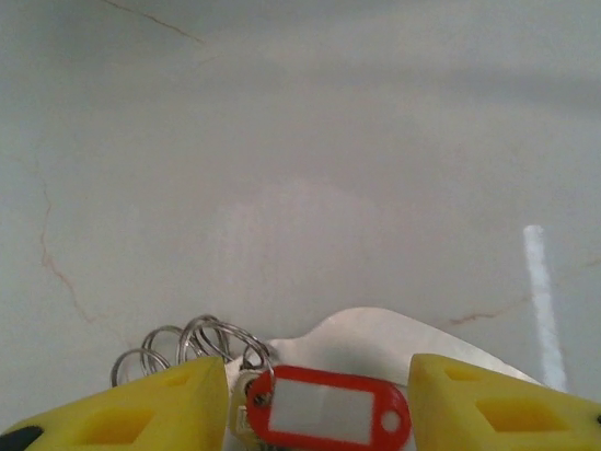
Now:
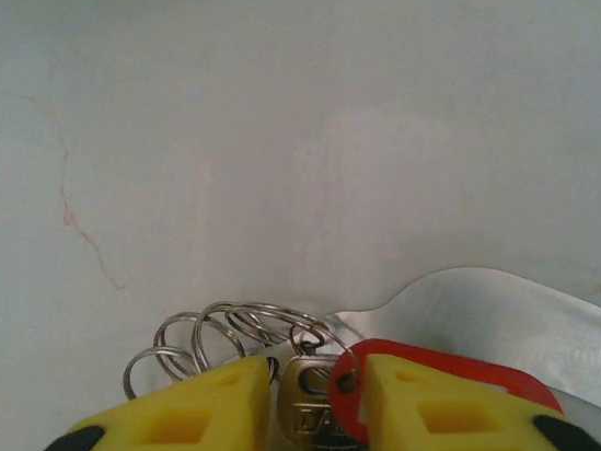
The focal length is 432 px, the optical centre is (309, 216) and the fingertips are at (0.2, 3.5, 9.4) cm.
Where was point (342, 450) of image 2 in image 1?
out of view
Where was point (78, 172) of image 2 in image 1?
[58, 223]
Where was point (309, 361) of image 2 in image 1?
[250, 374]
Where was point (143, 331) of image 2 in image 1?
[109, 355]
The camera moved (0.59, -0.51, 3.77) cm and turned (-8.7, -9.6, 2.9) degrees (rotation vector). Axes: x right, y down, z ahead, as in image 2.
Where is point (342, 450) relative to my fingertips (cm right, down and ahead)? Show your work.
Match in image 1: out of view, so can't triangulate
Depth by eye ≈ 9.2 cm
Right of the camera = (x - centre x) * depth / focal length = (342 - 309) * 9.2 / 432 = 0.7 cm
Down from the camera = (y - centre y) * depth / focal length = (450 - 216) * 9.2 / 432 = 5.0 cm
From the fingertips = (right, down, depth) - fingertips = (0.7, 5.0, 9.2) - (0.2, 3.5, 9.4) = (0.5, 1.5, -0.2) cm
Would closing now pinch that exact spot? maybe
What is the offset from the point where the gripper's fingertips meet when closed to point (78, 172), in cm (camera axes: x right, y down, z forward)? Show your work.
Match in image 1: (58, 223)
Lens distortion: small
Without the rotation = (58, 223) rotated by (8.7, 9.6, -2.9) degrees = (145, 169)
Shift in x = 145 - 78 = 67 px
Pixels from centre = 145 - 309 = -164 px
Depth = (focal length * move right - pixels from centre * move ahead) / shift = (432 * 0.59 - (-164) * 3.77) / 67 = (254.88 - (-618.28)) / 67 = 873.16 / 67 = 13.0 cm
Right of the camera = (x - centre x) * depth / focal length = (78 - 309) * 13.0 / 432 = -7.0 cm
Down from the camera = (y - centre y) * depth / focal length = (172 - 216) * 13.0 / 432 = -1.3 cm
From the fingertips = (right, down, depth) - fingertips = (-7.0, -1.3, 13.0) - (0.2, 3.5, 9.4) = (-7.2, -4.8, 3.6) cm
Would closing now pinch that exact spot? no
